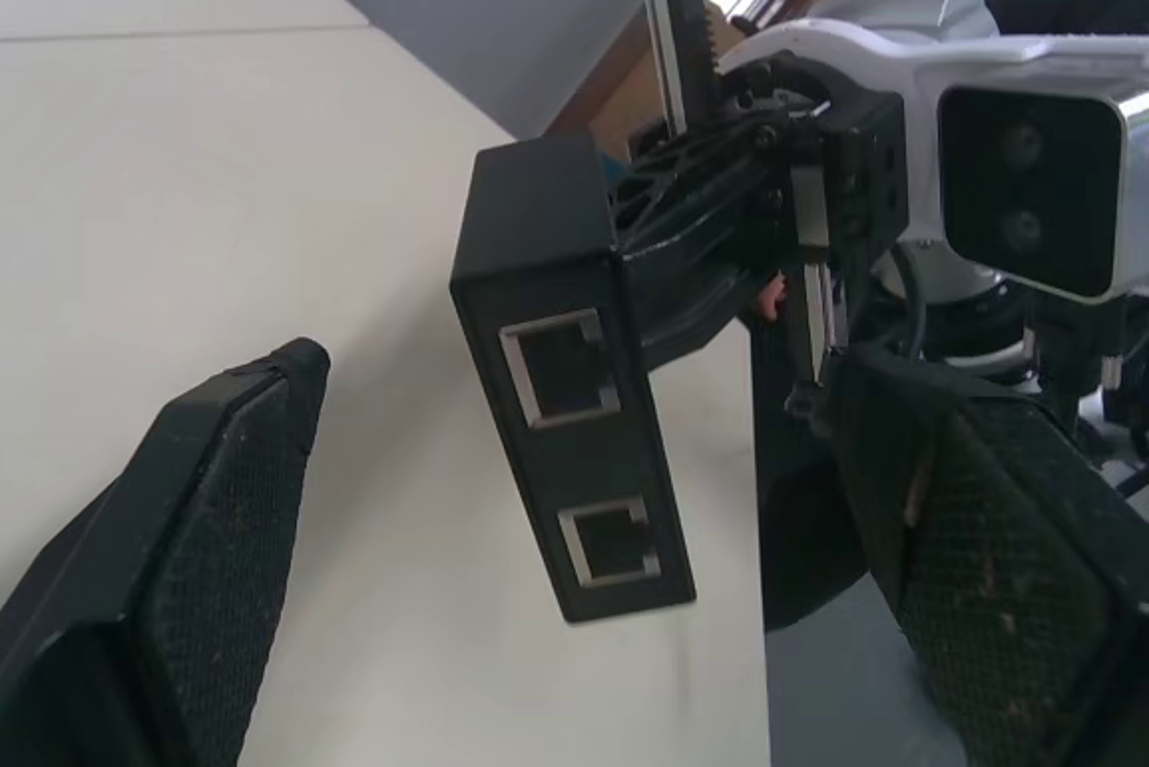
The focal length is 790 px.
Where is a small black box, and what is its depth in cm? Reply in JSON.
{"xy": [536, 285], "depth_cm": 9.7}
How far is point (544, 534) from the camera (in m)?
0.114
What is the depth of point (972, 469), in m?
0.069
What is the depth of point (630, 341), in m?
0.101
